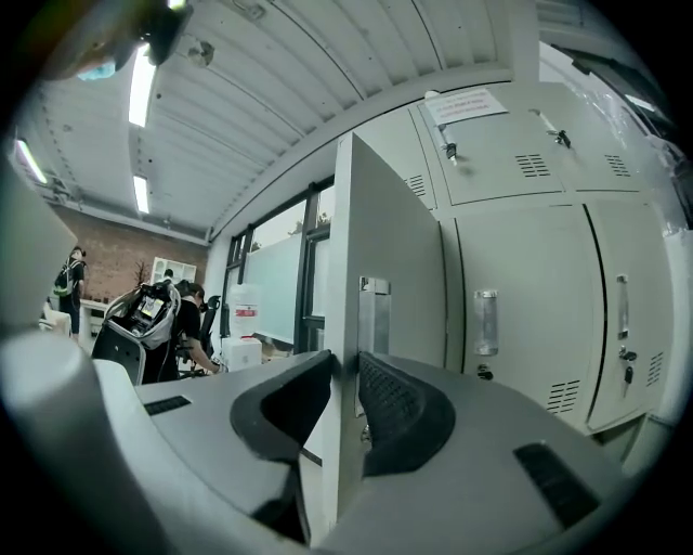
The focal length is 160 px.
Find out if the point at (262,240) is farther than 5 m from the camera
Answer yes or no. no
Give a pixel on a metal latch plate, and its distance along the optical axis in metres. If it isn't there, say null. (374,315), 0.12 m
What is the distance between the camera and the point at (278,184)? 1.86 m
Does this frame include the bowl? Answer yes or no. no
